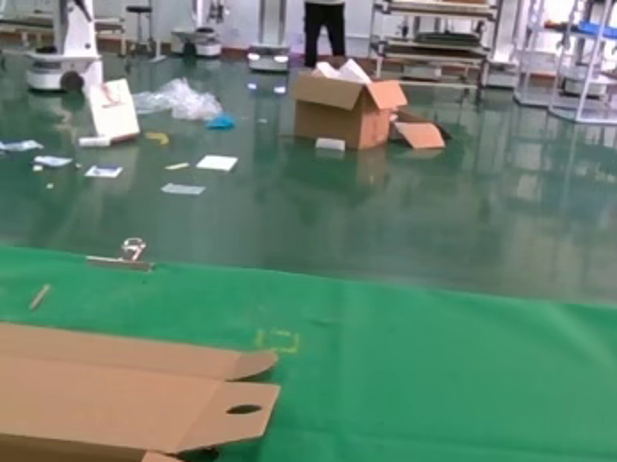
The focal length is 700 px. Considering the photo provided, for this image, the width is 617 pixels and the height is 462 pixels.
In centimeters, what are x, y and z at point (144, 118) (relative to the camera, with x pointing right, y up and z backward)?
(-101.4, 69.5, -436.6)

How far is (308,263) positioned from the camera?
8.735 feet

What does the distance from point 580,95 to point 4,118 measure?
3884 mm

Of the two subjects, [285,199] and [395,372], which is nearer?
[395,372]

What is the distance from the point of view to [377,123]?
415.9 cm

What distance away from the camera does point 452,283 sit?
8.466ft

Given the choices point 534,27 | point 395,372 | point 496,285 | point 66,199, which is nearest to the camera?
point 395,372

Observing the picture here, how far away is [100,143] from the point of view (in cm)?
381.3

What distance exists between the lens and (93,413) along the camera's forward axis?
1.462 feet

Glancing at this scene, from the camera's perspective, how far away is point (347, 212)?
10.468 feet

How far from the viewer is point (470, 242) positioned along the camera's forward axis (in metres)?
2.962

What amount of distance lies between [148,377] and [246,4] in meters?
5.731

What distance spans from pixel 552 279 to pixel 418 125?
1.897 meters

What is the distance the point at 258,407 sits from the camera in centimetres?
47.4

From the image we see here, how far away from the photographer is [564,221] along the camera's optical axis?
3.247m

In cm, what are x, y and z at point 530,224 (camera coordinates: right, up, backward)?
(101.1, 2.6, -318.9)

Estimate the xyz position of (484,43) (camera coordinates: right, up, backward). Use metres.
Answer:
(1.342, 1.425, -5.427)

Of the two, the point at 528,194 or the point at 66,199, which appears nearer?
the point at 66,199

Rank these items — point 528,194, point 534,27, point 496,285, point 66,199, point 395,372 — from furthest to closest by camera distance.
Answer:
point 534,27, point 528,194, point 66,199, point 496,285, point 395,372

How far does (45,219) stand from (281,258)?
1011mm

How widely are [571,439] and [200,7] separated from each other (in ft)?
18.820

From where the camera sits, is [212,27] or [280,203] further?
[212,27]

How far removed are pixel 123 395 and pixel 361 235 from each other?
2.497 metres
